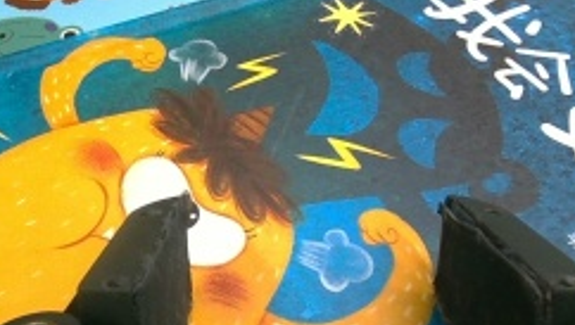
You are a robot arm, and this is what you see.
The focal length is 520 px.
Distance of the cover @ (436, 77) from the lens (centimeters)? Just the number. 14.6
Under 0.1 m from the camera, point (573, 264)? Yes
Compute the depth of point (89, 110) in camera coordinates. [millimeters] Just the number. 137
